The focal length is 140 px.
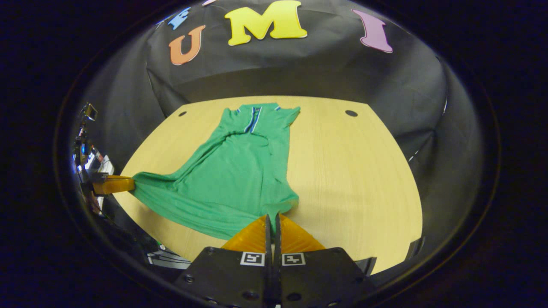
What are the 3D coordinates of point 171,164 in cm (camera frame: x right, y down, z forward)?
(-32.6, 2.6, 34.3)

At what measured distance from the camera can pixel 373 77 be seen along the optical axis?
374 millimetres

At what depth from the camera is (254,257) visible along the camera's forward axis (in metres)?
0.060

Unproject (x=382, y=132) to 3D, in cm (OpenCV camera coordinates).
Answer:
(40.2, -10.6, 38.4)

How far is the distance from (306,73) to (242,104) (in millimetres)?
331

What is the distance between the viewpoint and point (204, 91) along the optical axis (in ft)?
2.015

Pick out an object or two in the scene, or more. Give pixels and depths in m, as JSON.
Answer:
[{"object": "shirt", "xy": [239, 175], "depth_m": 0.302}]

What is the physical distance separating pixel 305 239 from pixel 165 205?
32.3cm

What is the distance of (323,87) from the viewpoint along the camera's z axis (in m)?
0.514

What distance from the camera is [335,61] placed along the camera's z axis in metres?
0.375

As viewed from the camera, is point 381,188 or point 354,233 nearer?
point 354,233

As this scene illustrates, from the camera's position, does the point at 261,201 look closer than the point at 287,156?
Yes

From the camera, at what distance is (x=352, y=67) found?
0.376 meters

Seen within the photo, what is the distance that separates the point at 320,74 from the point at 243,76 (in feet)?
1.123

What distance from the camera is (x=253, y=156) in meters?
0.335

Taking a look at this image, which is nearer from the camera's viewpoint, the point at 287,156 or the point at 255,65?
the point at 287,156

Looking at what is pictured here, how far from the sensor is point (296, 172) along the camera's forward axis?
1.002 feet

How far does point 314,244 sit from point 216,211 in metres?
0.215
